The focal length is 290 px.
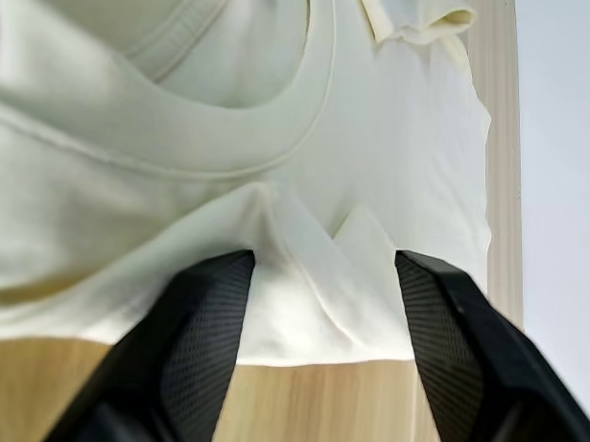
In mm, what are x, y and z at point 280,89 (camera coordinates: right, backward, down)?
(-6, -126, -55)

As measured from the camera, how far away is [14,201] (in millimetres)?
73

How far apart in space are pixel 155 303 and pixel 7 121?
0.210 feet

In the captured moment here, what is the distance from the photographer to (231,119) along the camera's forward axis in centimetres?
10.3

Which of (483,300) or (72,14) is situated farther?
(72,14)

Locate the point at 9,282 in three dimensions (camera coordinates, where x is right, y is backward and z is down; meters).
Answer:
(-0.071, -0.071, 0.015)

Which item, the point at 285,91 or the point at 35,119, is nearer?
the point at 35,119

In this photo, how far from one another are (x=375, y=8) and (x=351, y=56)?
0.047 meters

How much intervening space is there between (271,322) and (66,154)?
0.081 m

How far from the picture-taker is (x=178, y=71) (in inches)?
3.85

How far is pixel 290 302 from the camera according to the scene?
10.7cm

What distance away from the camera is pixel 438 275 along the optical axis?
69 mm

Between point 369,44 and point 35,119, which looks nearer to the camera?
point 35,119

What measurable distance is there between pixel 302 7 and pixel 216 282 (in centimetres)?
13.9

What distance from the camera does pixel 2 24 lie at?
0.078m

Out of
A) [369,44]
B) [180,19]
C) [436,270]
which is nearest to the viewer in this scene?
[436,270]

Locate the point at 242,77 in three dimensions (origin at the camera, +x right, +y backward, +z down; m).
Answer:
(-0.020, -0.112, -0.053)

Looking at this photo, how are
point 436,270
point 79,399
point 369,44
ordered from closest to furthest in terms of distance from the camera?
point 79,399, point 436,270, point 369,44

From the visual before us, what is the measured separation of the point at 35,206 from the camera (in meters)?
0.074

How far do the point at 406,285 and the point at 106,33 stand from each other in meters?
0.121

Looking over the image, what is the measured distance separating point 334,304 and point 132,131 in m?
0.090

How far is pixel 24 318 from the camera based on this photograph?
0.231ft

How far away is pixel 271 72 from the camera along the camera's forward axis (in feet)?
0.404
